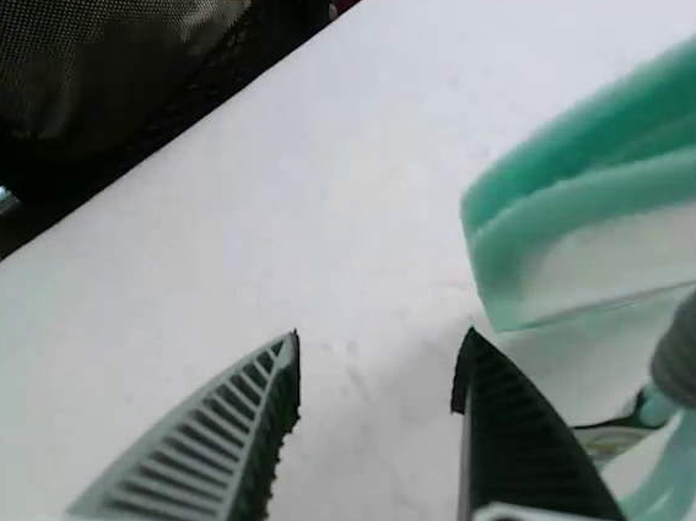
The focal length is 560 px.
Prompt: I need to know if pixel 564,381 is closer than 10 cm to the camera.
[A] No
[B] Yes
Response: A

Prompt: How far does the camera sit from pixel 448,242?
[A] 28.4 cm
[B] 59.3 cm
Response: A

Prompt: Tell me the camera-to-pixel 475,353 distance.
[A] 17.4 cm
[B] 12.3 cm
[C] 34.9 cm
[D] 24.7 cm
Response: B

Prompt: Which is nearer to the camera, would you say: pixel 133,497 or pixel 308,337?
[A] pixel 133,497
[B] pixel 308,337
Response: A

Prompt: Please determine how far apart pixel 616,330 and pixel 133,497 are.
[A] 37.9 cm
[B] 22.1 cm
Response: B

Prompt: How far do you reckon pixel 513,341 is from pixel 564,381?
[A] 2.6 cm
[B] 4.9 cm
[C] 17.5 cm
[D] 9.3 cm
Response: A

